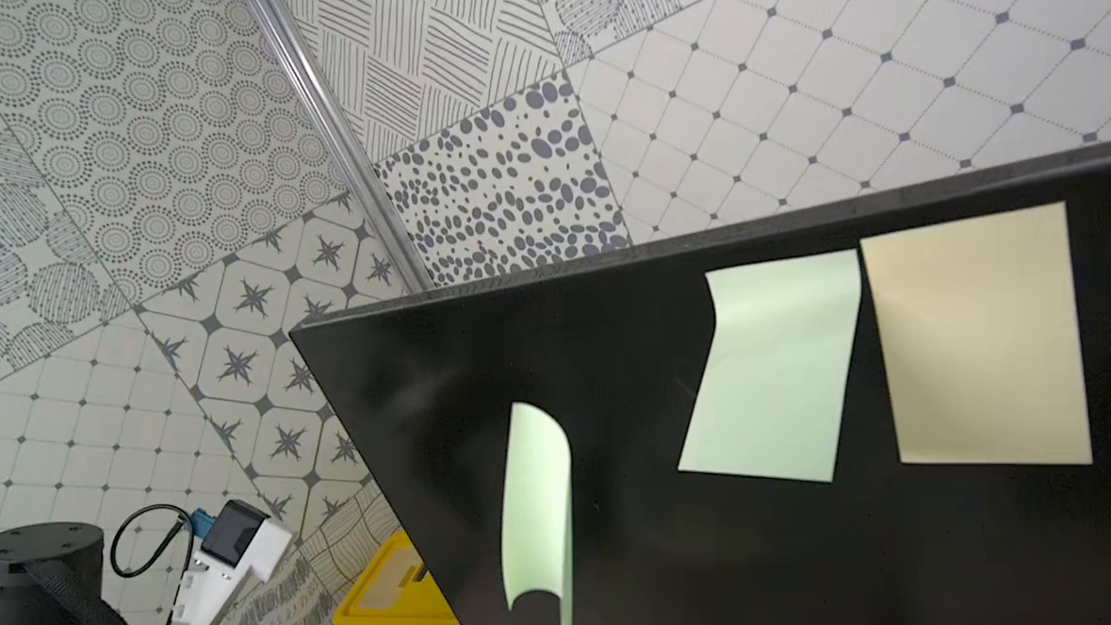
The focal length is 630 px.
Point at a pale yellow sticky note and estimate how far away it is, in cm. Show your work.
Position in the image: (969, 281)
Opposite edges: (962, 219), (988, 462)
Span in the image = sqrt((988 - 962)^2 + (462 - 219)^2) = 244 px
Physical span: about 7.6 cm
Depth = focal length * physical span / span in the image = 630 * 7.6 / 244 = 19.6 cm
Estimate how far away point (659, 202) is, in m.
0.643
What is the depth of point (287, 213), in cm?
85.9
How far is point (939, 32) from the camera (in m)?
0.427
